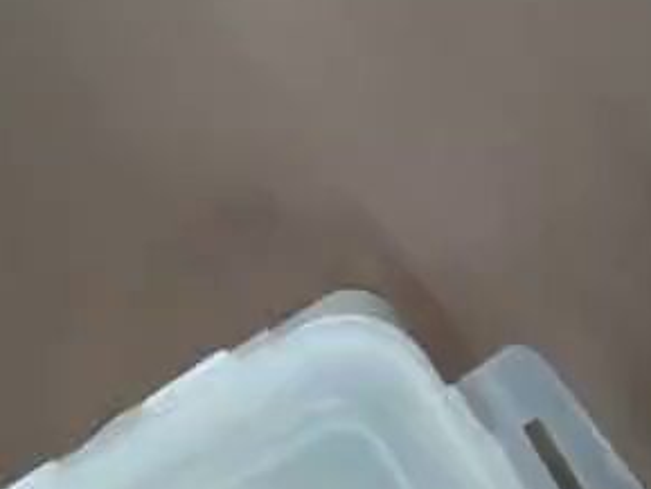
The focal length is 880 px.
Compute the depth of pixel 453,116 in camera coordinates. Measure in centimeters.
29.2
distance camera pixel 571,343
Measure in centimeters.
29.6
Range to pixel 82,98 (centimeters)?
29.8
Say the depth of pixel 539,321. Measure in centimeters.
29.6
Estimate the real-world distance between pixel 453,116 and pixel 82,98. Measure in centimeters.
12.3
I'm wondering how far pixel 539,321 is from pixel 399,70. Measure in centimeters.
9.4
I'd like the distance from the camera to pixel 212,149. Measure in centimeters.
29.7
